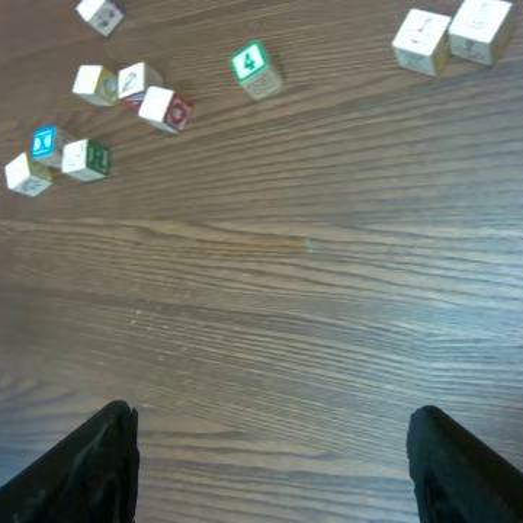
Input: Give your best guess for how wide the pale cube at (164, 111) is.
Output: Just about 1.6 in.
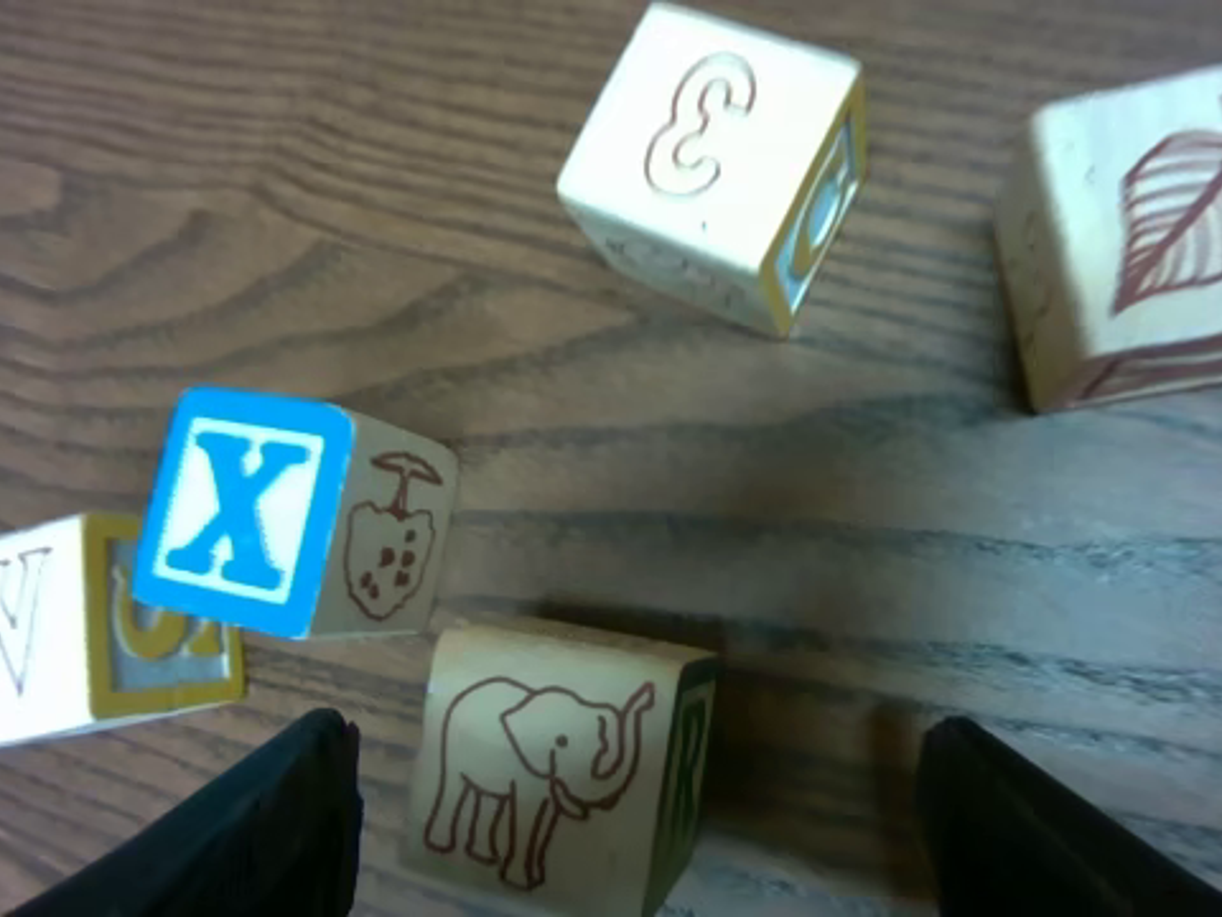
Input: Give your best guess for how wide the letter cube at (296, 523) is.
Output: Just about 1.6 in.
